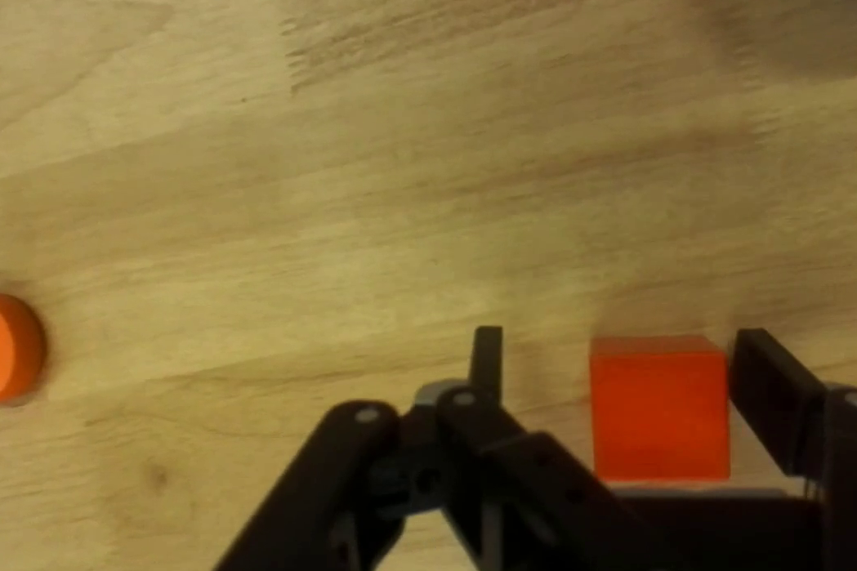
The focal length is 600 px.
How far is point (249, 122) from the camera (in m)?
0.187
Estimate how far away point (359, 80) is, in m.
0.182
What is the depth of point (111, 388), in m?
0.200
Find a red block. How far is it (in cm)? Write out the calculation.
Position in the image: (660, 414)
Edge pixels: (591, 410), (728, 407)
Apparent size = sqrt((728 - 591)**2 + (410 - 407)**2) = 137 px
True size ~ 3.3 cm
Depth = focal length * true size / apparent size = 600 * 3.3 / 137 = 14.5 cm
